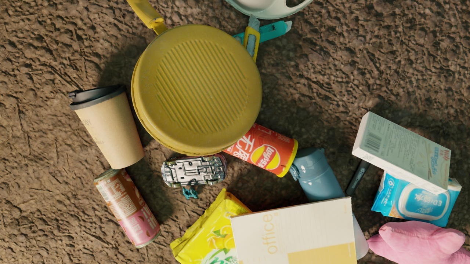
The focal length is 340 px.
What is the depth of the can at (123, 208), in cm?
61.1
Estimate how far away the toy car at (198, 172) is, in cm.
60.8
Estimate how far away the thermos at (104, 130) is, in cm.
56.6
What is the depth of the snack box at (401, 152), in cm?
57.0
